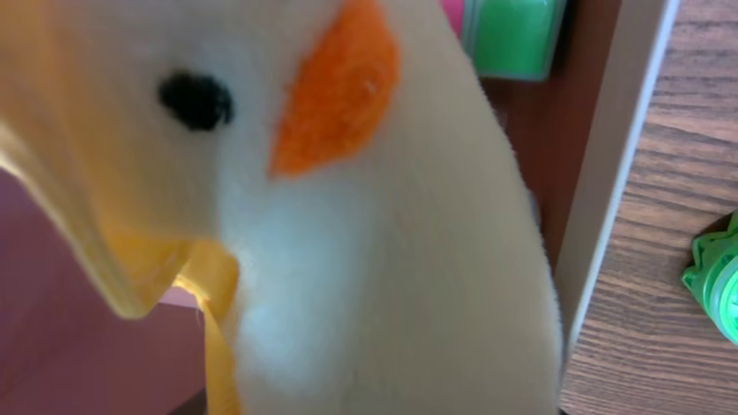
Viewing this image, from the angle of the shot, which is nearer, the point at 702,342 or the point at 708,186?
the point at 708,186

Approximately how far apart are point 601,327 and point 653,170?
7.3cm

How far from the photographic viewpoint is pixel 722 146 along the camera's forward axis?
5.15 inches

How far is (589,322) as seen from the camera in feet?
0.543

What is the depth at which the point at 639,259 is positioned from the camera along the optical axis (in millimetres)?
151

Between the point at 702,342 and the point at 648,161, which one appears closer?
the point at 648,161

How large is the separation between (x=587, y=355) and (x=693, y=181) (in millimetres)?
88

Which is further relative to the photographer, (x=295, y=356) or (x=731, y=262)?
(x=731, y=262)

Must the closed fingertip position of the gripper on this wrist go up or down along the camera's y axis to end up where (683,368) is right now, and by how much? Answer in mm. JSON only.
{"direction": "down", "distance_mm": 37}

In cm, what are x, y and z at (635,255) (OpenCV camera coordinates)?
(11.0, 2.0, 15.1)

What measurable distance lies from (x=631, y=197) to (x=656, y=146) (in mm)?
20

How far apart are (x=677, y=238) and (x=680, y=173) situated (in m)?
0.027

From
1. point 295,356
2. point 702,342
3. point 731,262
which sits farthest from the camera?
point 702,342

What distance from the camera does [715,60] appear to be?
4.82 inches

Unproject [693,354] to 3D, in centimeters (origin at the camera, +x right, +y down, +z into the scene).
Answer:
(14.2, 6.4, 16.1)

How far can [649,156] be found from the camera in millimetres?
136

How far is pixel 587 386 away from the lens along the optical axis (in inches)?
7.00

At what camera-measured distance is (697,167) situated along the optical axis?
0.135 meters

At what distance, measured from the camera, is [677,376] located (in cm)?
16.7

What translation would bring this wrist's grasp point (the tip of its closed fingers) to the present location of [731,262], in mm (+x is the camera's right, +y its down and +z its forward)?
(124, -16, 31)

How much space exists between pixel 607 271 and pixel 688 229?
32 millimetres

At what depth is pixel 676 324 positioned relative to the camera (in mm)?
158

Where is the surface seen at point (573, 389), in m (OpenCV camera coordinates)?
(0.101, 0.089, 0.180)

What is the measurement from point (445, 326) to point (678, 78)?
0.442ft

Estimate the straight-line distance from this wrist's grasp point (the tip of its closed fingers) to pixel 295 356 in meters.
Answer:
0.047

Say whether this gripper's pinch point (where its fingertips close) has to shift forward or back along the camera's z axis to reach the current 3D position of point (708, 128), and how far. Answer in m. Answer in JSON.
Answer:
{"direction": "forward", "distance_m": 0.035}

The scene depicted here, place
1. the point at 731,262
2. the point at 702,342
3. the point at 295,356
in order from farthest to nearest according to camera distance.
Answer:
the point at 702,342, the point at 731,262, the point at 295,356
